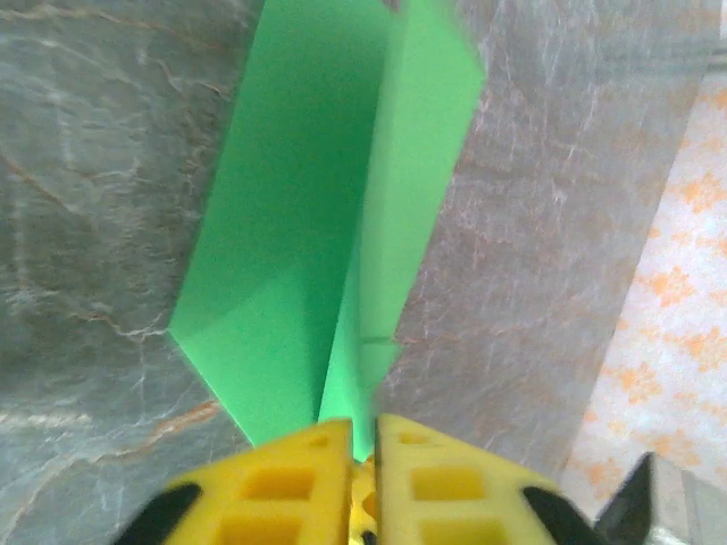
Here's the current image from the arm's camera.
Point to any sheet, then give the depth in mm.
[307, 227], 134 millimeters
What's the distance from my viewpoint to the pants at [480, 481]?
not in frame
